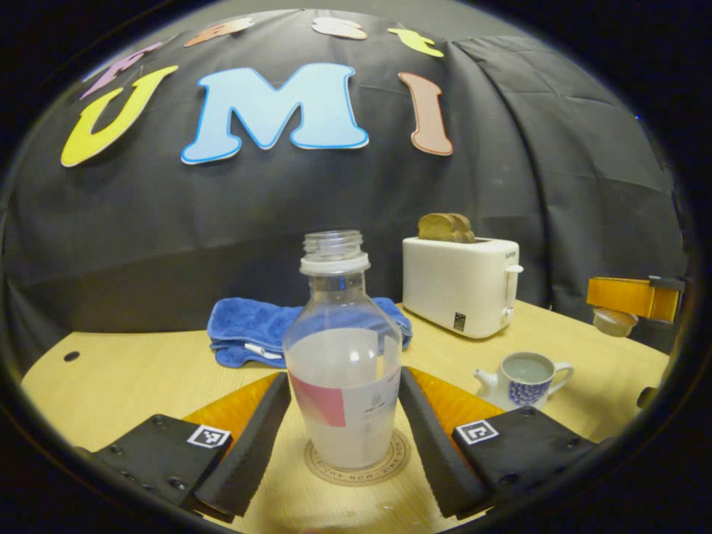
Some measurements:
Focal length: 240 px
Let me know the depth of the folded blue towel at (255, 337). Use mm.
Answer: 314
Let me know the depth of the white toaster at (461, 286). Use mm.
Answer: 358
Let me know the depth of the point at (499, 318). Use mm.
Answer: 342
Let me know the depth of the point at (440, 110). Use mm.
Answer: 487
